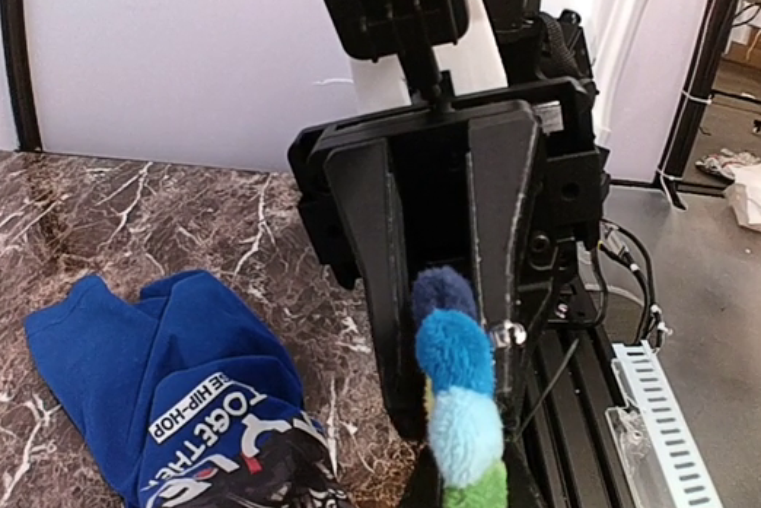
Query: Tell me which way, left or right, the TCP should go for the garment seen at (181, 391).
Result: Left, as far as I can tell.
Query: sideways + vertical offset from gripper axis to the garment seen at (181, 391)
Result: You'd move 15.7 cm left and 11.3 cm down.
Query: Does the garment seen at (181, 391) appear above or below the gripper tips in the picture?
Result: The garment seen at (181, 391) appears above the gripper tips in the picture.
